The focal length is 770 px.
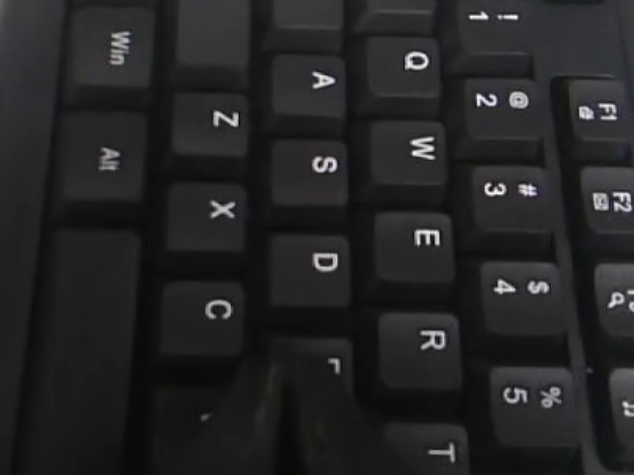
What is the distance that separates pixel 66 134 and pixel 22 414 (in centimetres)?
5.2

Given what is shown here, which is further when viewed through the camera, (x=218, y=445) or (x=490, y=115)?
(x=490, y=115)

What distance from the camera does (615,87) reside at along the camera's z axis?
161 mm

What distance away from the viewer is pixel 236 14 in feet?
0.515

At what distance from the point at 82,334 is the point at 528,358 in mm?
79

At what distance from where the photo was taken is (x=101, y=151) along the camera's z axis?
0.144 meters

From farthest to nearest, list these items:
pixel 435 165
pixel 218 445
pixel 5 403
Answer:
pixel 435 165, pixel 5 403, pixel 218 445

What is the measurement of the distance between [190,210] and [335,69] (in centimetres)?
4.2

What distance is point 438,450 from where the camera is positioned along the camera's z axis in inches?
5.16

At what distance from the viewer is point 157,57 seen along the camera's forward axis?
15.4 centimetres

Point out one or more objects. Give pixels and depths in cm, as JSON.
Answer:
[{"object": "keyboard", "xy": [325, 176], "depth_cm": 14.7}]

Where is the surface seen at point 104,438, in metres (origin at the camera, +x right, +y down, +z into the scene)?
(-0.035, 0.033, 0.126)

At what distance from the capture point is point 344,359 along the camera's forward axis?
135mm

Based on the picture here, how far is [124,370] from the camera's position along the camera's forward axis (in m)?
0.130

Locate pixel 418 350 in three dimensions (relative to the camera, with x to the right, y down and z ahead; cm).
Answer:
(1.8, 2.0, 13.7)

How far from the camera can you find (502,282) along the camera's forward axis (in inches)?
5.61

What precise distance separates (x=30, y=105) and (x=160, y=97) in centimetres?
2.5
